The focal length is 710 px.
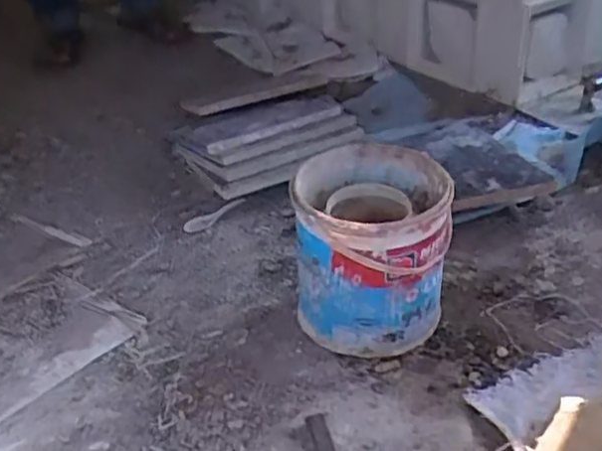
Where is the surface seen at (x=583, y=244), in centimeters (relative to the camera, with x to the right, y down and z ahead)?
(40.9, 2.8, 100.9)

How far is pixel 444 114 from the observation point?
1324 mm

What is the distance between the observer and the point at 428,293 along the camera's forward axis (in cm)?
80.2

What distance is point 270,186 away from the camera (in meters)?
1.065

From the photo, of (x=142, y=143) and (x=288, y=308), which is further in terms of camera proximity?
(x=142, y=143)

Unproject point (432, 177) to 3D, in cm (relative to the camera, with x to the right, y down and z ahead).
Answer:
(15.1, -5.6, 80.8)

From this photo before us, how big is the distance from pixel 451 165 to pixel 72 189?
1.985ft

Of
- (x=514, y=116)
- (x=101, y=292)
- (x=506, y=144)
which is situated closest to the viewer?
(x=101, y=292)

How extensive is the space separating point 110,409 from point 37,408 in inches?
3.45

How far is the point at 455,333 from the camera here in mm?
850

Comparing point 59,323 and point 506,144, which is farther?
point 506,144

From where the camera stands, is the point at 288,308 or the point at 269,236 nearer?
the point at 288,308

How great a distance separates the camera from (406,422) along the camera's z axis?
739 millimetres

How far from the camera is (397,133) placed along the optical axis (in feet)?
4.220

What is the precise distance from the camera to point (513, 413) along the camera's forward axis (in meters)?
0.736

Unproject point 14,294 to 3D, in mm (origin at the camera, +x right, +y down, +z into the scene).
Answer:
(-387, 93, 968)

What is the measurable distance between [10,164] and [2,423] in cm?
63.7

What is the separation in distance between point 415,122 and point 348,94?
14.5 centimetres

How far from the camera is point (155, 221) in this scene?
108.4 centimetres

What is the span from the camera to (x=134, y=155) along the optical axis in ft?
4.111

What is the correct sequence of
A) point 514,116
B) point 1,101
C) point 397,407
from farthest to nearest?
1. point 1,101
2. point 514,116
3. point 397,407

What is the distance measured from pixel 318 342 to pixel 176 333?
0.185 metres

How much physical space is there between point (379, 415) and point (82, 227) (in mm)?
563
